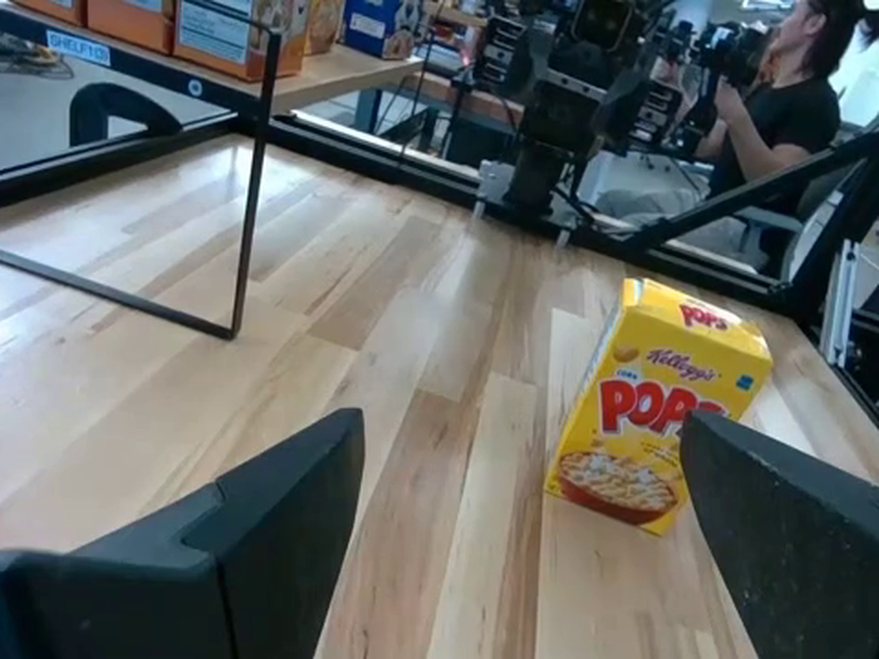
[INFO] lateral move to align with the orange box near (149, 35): 18.0 cm left
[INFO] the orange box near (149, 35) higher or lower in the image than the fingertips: higher
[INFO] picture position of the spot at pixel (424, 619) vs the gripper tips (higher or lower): lower
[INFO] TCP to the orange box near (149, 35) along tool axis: 24.0 cm
